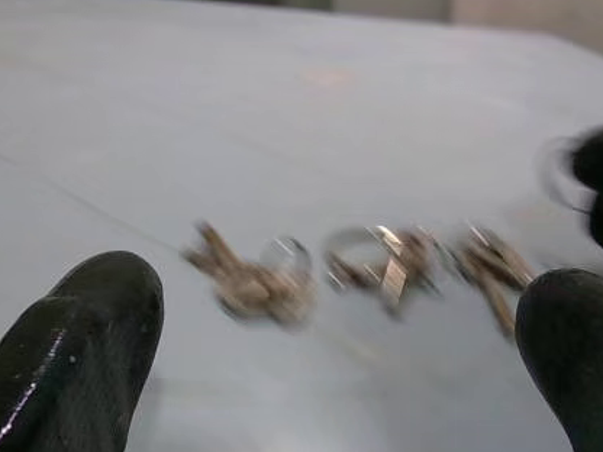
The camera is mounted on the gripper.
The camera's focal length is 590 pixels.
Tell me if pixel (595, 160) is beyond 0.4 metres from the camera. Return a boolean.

False

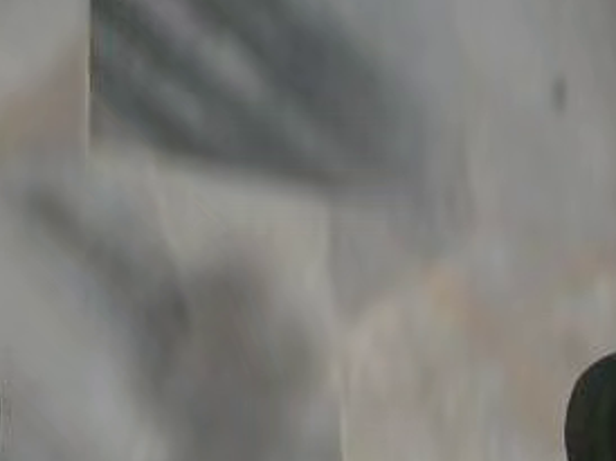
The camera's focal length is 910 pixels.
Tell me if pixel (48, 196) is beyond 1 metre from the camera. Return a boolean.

False

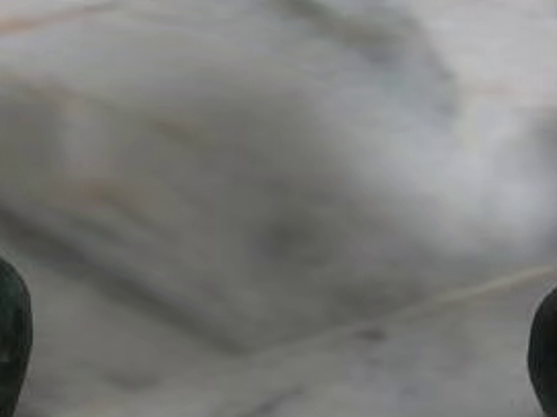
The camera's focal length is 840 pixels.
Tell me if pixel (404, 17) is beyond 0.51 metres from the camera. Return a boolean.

True

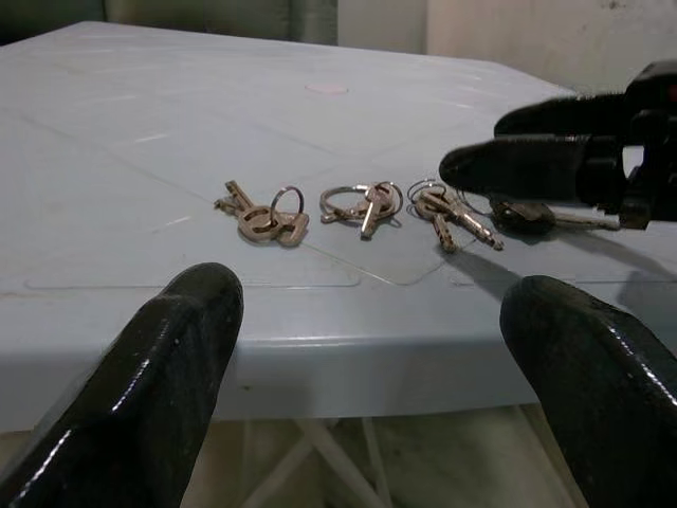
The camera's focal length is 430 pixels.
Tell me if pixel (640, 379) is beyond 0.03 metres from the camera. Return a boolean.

True

